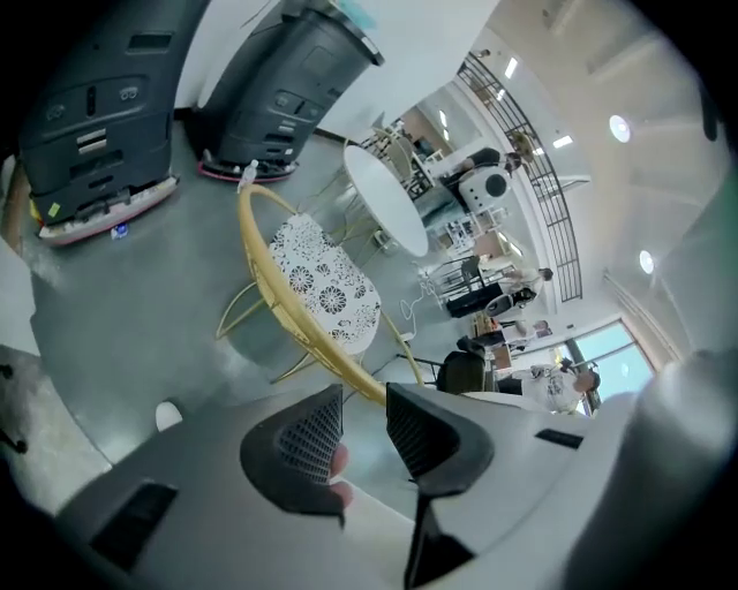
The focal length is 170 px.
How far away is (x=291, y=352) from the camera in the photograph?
0.767m

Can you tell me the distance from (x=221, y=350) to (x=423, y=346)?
1.768 m

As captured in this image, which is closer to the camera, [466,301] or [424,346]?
[424,346]

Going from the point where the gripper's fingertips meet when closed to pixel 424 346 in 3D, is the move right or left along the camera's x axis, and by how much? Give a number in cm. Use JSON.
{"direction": "right", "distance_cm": 60.9}

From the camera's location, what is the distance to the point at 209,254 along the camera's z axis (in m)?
0.598

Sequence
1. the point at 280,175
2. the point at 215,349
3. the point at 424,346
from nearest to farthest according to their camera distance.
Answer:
the point at 215,349, the point at 280,175, the point at 424,346

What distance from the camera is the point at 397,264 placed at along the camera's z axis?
1961 mm

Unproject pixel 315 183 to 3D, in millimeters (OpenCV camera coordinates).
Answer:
(-454, -958, 1277)

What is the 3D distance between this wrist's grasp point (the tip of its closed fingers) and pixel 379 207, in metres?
0.487

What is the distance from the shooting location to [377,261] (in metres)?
1.678

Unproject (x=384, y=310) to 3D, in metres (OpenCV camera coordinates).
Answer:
(0.132, 0.115, 1.516)

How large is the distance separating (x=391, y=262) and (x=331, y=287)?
1459 millimetres

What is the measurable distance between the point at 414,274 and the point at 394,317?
2.869ft

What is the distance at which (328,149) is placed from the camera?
160.7 cm

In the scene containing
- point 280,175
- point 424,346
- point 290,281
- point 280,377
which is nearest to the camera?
point 290,281

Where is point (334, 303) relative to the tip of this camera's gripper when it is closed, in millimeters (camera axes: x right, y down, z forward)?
(-107, -35, 385)

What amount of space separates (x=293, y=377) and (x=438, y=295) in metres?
2.468

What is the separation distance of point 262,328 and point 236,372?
0.216 meters

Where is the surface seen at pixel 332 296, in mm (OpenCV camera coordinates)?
(-107, -2, 498)

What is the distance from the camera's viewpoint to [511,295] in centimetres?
252.0

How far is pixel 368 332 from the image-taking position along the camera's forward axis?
1.698 ft

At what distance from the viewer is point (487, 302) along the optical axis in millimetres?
2508

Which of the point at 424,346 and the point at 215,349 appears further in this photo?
the point at 424,346

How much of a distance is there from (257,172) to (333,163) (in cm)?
113.6

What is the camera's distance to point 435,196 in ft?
4.751

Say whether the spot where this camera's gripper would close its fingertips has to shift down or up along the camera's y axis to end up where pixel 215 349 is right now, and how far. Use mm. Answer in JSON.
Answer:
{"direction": "down", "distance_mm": 151}

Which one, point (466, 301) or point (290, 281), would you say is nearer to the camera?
point (290, 281)
